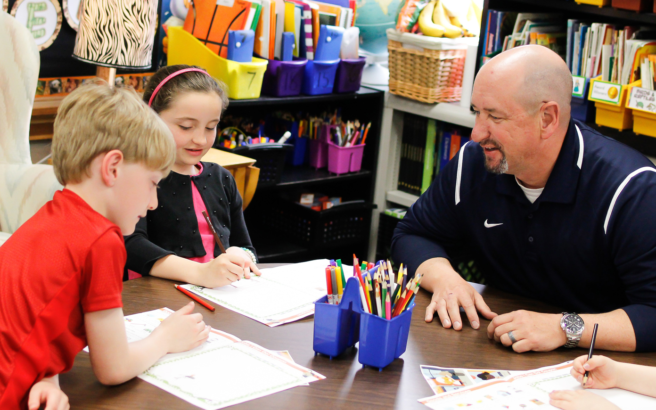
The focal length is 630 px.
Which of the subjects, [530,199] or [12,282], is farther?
[530,199]

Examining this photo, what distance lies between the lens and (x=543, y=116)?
4.74 feet

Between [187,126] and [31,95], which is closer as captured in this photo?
[187,126]

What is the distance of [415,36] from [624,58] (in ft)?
2.94

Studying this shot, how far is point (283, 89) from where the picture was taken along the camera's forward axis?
275 centimetres

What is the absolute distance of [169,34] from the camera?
2.52m

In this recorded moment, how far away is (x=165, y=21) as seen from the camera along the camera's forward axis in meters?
2.65

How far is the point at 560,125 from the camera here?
146 cm

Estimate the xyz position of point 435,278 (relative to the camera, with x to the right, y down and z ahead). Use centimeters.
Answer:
(23, 16, 135)

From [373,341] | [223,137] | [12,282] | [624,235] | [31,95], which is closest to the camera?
[12,282]

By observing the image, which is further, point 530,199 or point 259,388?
point 530,199

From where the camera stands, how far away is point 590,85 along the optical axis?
2.20m

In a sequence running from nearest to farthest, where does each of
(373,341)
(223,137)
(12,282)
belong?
(12,282) < (373,341) < (223,137)

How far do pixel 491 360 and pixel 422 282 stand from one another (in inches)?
13.0

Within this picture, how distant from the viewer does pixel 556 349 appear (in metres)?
1.14

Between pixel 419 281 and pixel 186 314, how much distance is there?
0.38 m

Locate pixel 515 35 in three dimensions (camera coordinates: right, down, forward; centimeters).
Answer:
(74, -66, 247)

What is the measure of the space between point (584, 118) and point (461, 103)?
2.11 ft

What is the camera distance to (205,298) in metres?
1.20

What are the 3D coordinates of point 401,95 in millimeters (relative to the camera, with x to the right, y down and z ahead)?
(346, -511, 2947)

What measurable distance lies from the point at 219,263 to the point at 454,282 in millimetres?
485

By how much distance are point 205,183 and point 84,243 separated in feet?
2.43

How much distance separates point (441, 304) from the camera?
123cm
